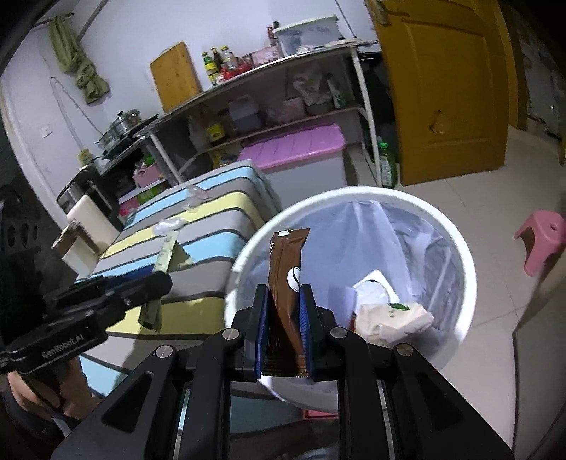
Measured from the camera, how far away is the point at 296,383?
0.436 feet

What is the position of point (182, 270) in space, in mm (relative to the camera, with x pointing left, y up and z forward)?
(139, -46, 281)

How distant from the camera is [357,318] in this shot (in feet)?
0.705

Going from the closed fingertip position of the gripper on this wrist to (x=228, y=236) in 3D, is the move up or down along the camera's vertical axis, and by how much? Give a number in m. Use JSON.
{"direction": "up", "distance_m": 0.038}

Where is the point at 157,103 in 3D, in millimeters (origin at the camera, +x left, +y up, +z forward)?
(914, 986, 1187)

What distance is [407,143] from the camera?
859 mm

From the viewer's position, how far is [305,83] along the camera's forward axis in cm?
89.7

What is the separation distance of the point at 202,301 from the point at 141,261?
20.6 centimetres

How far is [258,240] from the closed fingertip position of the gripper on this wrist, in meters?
0.142

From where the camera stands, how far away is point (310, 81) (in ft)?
2.939

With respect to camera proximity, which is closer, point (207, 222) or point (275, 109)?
point (207, 222)

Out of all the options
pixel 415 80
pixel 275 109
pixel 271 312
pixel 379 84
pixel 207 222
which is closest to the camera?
pixel 271 312

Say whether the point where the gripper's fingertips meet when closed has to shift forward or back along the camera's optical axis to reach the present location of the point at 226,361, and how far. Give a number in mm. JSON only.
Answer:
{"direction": "back", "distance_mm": 65}

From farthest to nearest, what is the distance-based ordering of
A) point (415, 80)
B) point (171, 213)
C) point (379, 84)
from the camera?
point (379, 84), point (415, 80), point (171, 213)

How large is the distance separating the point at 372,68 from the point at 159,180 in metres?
1.303

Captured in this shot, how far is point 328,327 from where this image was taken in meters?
0.081

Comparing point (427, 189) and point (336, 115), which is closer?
point (427, 189)

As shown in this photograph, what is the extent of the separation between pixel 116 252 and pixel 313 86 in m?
1.109

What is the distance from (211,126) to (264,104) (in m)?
0.353

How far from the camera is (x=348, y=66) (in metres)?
0.873

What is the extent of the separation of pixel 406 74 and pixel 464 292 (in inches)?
39.64

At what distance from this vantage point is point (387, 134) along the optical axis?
36.88 inches

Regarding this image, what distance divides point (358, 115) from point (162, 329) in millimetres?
1368

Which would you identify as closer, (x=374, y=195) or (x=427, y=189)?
(x=374, y=195)

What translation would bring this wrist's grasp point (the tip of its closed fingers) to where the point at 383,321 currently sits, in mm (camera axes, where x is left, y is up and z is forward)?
(-113, -56, 80)

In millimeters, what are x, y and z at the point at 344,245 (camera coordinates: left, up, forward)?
(-88, -10, 293)

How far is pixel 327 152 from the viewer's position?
847 mm
